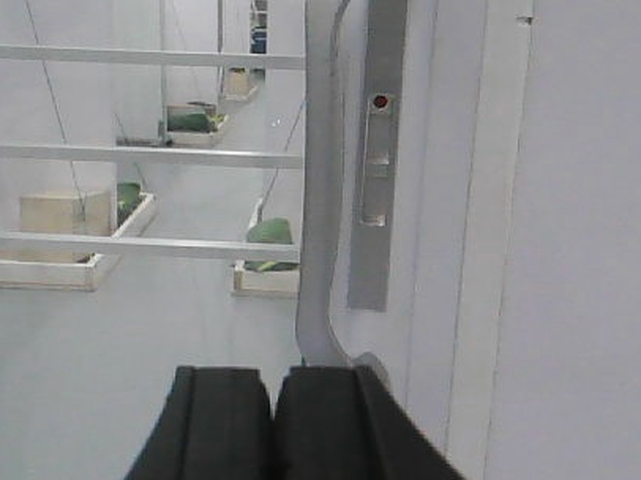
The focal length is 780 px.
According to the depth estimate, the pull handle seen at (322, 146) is 470 millimeters from the camera.
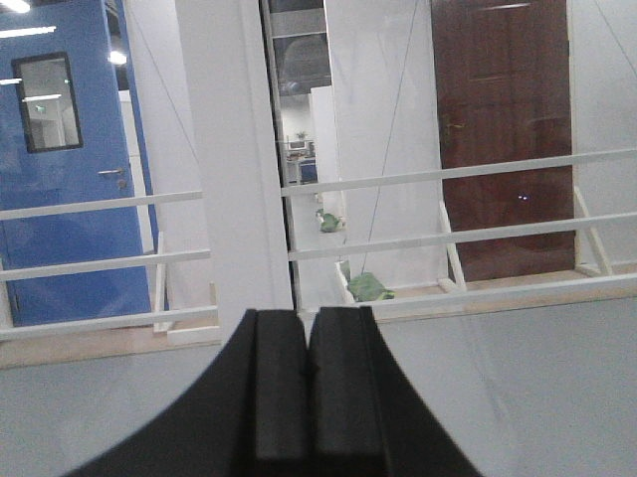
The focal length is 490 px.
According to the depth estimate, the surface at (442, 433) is 78 millimeters from the camera.
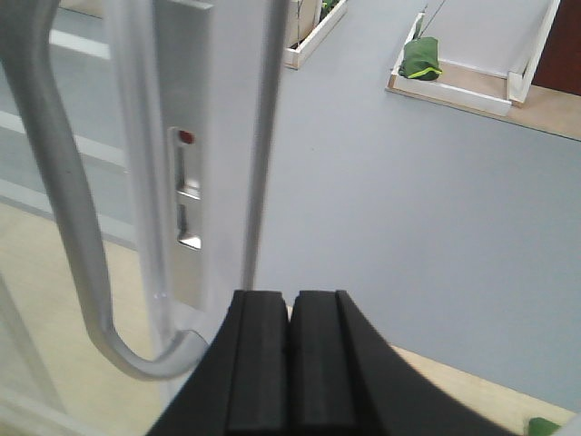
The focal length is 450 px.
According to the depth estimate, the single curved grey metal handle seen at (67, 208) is 240 millimeters from the camera.
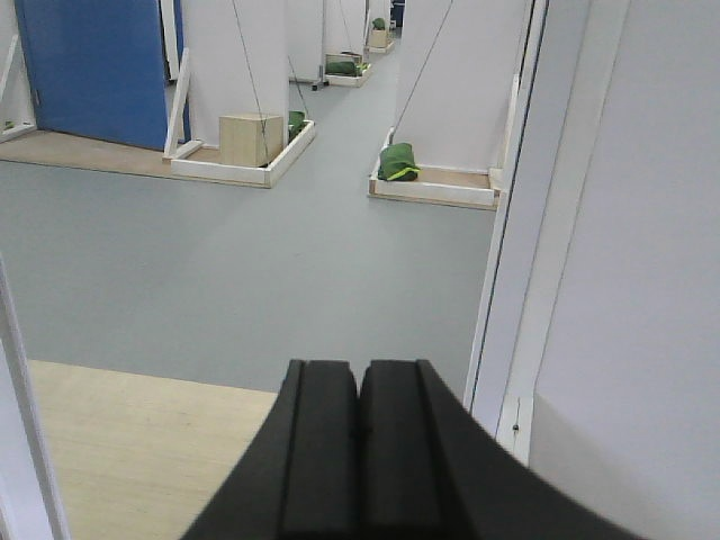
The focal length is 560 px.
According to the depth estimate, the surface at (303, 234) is 2367 millimeters from the camera.
